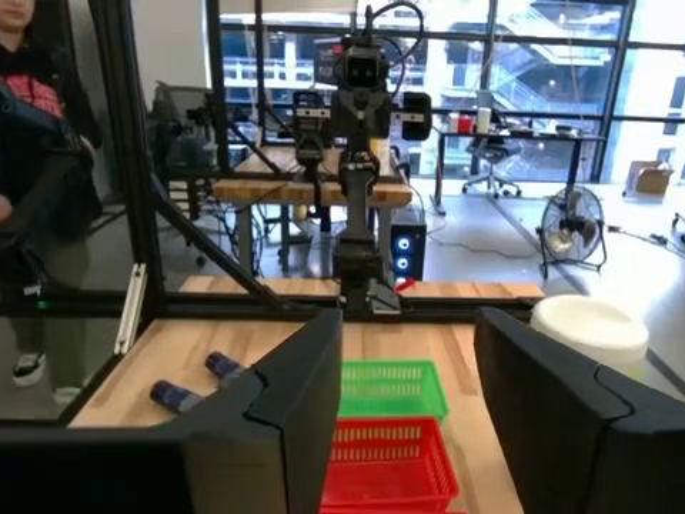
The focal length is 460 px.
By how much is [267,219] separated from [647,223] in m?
3.38

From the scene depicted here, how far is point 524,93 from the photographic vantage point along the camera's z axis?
4.30 m

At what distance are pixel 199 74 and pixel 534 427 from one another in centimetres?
397.1

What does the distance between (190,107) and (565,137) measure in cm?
354.4

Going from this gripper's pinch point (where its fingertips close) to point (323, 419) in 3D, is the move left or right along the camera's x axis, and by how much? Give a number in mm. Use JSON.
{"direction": "left", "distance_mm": 21}

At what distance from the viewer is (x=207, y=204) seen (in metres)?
2.00

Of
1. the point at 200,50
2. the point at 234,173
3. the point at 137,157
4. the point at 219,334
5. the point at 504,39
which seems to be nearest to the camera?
the point at 137,157

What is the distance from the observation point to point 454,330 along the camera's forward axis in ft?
2.71

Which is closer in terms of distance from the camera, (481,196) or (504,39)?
(504,39)

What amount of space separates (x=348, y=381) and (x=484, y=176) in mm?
4405

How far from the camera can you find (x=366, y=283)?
83.2cm

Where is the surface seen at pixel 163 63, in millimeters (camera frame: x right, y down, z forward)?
(-1353, -1467, 3605)

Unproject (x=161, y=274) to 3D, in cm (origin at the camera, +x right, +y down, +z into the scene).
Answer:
(-31.3, 3.1, 83.3)

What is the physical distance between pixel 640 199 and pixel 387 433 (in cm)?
503.8

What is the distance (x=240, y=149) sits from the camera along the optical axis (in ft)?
7.60

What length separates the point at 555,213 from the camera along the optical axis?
3303mm

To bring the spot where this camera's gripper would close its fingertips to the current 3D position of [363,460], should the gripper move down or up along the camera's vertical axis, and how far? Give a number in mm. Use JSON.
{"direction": "down", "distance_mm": 218}

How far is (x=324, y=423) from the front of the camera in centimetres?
8.5

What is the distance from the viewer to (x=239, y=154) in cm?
225.7

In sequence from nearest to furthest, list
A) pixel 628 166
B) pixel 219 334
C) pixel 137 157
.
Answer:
pixel 137 157, pixel 219 334, pixel 628 166

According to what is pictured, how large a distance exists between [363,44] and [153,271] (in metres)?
0.51

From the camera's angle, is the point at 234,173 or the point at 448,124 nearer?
the point at 234,173

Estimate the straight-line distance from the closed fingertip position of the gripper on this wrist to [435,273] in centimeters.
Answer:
300.0

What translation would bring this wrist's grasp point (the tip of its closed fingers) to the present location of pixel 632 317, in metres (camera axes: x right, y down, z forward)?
(0.264, 0.041, 0.324)

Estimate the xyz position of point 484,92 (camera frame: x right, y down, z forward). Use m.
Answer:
(1.328, -1.540, 4.254)

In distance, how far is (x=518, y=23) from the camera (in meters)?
4.11

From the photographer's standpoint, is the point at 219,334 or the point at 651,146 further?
the point at 651,146
